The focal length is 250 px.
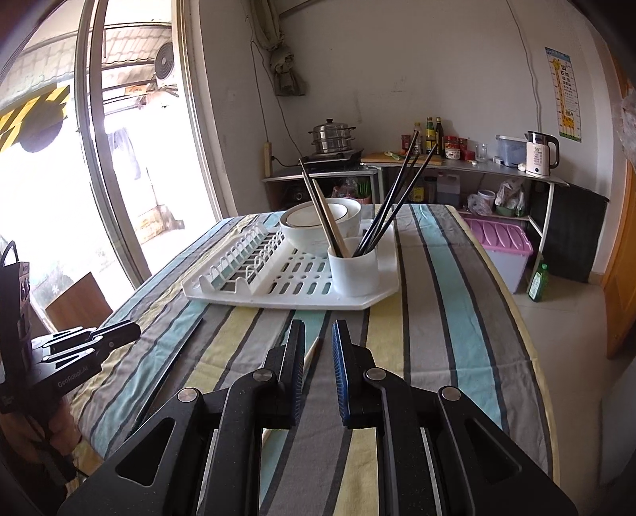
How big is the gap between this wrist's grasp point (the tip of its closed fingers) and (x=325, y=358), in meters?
0.147

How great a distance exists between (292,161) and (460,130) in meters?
1.210

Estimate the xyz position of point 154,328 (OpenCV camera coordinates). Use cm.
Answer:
(-27.7, 10.6, 34.3)

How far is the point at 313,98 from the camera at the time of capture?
1470mm

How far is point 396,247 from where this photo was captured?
0.448 metres

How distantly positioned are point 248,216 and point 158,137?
2.717m

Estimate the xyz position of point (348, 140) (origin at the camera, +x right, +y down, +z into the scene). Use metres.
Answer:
(0.192, -0.762, 1.332)

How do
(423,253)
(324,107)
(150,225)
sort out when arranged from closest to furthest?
(423,253)
(324,107)
(150,225)

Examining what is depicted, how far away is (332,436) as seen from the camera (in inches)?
7.08

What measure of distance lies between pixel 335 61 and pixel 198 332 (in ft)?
5.959

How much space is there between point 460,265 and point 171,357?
46.9cm

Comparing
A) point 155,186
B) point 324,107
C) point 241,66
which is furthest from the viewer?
point 155,186

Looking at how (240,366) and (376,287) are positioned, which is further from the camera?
(376,287)

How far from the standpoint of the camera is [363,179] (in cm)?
126.1

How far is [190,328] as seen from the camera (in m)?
0.334

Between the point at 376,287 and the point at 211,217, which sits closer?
the point at 376,287

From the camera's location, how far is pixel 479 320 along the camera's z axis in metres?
0.256

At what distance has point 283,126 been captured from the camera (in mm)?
1534

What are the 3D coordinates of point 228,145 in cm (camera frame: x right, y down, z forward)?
(-48.8, -67.5, 118.1)

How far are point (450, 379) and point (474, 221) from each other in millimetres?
1452

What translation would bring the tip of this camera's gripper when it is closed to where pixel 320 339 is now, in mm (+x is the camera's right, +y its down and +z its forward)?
(4, 52, 157)

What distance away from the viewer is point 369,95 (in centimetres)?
132.2

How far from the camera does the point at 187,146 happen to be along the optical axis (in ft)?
3.851

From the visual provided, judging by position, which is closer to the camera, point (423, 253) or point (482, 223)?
point (423, 253)

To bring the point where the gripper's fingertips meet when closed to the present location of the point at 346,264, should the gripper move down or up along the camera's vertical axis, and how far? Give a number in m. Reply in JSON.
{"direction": "up", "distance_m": 0.039}

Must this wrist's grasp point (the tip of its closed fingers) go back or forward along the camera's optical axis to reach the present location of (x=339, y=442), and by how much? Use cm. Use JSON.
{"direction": "forward", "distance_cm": 4.4}

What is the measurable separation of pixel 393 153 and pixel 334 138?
35.8 cm
